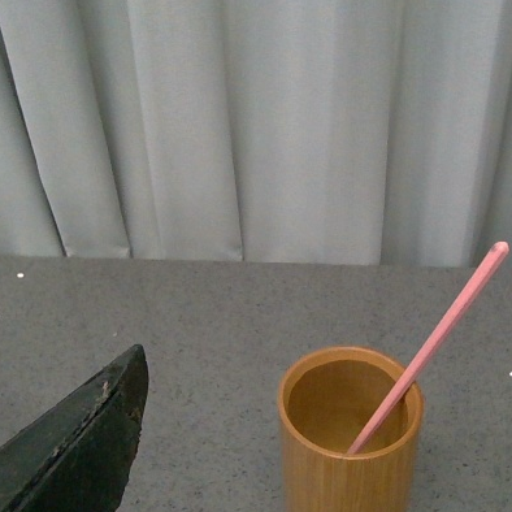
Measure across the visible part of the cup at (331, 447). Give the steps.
Physical span ≈ 7.3 cm
Endpoints: (282, 447), (416, 447)
Apparent span = 416 − 282 = 134 px
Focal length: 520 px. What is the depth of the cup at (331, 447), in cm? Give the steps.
Distance = focal length × physical span / apparent span = 520 × 7.3 / 134 = 28.3 cm
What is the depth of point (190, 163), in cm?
56.8
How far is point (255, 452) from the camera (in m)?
0.408
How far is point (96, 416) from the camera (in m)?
0.078
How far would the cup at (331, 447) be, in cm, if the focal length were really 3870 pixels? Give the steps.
Distance = focal length × physical span / apparent span = 3870 × 7.3 / 134 = 210.8 cm
